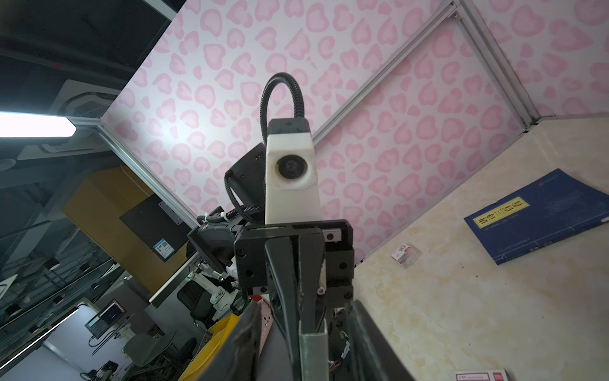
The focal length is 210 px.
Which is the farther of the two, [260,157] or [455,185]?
[455,185]

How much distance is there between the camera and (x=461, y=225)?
1.720 feet

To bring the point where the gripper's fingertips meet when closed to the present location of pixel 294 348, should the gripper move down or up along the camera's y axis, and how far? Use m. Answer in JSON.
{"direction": "down", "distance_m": 0.022}

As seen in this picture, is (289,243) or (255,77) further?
(255,77)

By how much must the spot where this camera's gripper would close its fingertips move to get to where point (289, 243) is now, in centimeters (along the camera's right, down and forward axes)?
(-0.9, -1.4, 6.5)

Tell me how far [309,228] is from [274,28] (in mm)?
686

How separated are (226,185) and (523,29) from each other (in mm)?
760

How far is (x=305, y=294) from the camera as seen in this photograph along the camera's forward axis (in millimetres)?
124

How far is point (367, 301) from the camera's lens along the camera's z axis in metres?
0.571

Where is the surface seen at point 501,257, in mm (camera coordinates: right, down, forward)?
(369, 114, 394)

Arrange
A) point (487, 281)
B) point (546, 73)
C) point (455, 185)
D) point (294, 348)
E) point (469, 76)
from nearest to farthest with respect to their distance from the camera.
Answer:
point (294, 348)
point (487, 281)
point (546, 73)
point (469, 76)
point (455, 185)

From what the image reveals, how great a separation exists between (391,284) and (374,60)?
0.605 metres

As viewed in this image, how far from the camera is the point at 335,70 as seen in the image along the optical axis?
2.176 ft

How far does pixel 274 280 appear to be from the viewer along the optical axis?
137 mm

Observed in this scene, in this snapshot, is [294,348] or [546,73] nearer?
[294,348]

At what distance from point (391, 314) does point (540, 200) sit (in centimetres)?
36.7

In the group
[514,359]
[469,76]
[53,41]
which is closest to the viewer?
[514,359]

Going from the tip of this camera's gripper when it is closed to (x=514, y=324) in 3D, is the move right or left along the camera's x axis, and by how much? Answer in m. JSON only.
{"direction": "right", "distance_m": 0.322}

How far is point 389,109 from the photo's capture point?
2.232 ft

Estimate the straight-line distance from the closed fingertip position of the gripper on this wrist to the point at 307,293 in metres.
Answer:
0.031

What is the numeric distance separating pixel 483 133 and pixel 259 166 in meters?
0.779

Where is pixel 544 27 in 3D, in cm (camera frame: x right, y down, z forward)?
(54.0, -34.3, 47.6)

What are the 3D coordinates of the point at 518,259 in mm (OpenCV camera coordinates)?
(386, 114, 381)

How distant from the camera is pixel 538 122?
618 mm

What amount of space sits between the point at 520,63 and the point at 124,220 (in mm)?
1360

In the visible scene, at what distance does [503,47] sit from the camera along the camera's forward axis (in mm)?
580

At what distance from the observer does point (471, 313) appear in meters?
0.373
